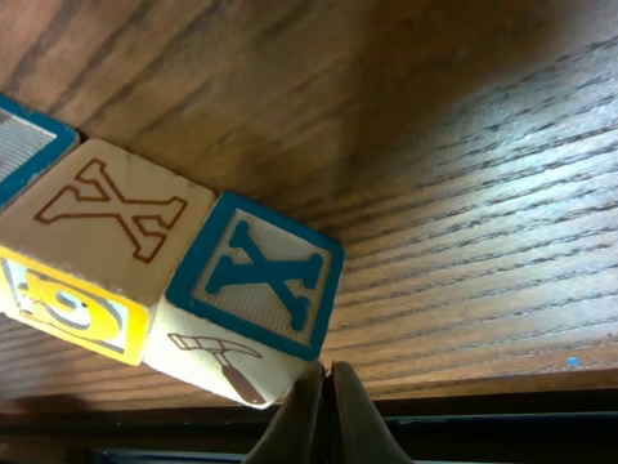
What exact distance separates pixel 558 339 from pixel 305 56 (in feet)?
0.285

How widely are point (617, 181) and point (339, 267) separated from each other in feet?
0.172

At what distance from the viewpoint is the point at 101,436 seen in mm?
234

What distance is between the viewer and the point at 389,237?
3.47 inches

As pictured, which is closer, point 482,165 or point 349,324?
point 482,165

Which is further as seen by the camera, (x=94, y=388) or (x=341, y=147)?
(x=94, y=388)

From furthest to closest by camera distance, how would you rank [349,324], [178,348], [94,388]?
[94,388]
[349,324]
[178,348]

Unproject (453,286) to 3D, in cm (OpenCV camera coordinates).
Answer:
(3.3, 1.2, 9.4)

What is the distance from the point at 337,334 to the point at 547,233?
0.209ft

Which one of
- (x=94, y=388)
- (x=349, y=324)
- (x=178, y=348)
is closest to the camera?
(x=178, y=348)

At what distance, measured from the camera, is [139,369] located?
17.9 centimetres

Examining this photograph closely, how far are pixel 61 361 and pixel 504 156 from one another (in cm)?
20.8

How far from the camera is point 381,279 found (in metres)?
0.098

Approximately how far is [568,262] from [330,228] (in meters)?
0.048

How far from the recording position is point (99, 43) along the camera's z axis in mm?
72

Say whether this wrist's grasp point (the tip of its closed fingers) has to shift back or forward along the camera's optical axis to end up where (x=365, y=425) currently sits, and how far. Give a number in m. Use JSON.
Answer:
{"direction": "back", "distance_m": 0.032}

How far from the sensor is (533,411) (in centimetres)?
11.8

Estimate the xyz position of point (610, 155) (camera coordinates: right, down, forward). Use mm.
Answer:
(48, -12, 64)

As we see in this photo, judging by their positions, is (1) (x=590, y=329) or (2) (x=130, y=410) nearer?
(1) (x=590, y=329)

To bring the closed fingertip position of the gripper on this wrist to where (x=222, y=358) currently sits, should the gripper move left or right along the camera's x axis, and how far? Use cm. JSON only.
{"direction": "left", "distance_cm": 2.0}

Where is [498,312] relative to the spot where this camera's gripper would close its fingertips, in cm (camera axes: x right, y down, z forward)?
(4.1, -1.6, 0.2)

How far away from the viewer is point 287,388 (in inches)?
3.24

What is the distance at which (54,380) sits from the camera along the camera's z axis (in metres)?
0.221

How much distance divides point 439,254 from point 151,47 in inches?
2.65

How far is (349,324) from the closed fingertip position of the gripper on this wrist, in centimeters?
2.3

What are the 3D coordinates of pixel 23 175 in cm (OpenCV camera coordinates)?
(-5.2, -1.0, 7.8)

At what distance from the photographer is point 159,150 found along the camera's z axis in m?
0.087
